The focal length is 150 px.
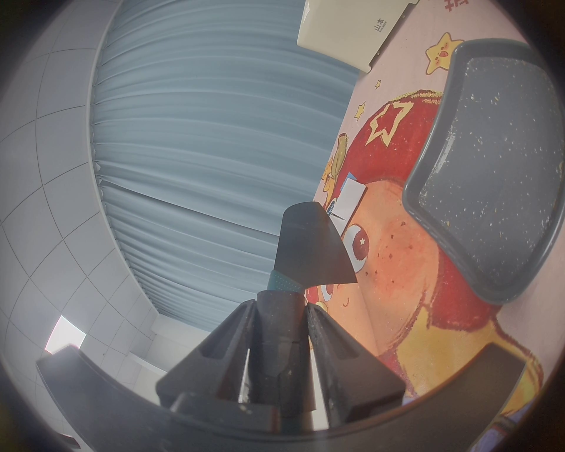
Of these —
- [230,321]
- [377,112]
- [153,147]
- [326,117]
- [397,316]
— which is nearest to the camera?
[230,321]

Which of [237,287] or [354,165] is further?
[237,287]

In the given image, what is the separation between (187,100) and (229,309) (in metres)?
2.252

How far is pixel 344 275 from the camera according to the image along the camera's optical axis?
100 millimetres

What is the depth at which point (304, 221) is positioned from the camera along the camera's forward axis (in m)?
0.144

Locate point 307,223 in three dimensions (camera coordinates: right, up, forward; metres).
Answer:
(0.024, 0.002, 0.140)

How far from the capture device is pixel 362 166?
205 mm

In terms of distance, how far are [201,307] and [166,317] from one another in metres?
1.687

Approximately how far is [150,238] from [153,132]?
1.066 metres

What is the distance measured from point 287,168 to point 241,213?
442 millimetres

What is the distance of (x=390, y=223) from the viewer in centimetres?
12.8

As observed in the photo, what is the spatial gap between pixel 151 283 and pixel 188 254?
54.19 inches

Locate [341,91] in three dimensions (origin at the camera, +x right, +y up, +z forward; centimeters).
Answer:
(31.4, 71.0, 61.4)

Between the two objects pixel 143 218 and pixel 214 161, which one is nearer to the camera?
pixel 214 161

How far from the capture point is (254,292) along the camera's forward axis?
1.595 meters

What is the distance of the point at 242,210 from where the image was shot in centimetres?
104.6

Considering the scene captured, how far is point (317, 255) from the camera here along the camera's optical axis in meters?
0.110

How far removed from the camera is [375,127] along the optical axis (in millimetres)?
180

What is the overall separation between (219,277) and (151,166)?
1.203m

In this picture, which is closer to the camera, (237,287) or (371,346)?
(371,346)

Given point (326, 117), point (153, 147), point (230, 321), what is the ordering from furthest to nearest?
point (153, 147) → point (326, 117) → point (230, 321)

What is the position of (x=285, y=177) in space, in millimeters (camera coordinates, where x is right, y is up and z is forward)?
(21, 294, 905)

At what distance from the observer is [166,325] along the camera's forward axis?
7.963 feet
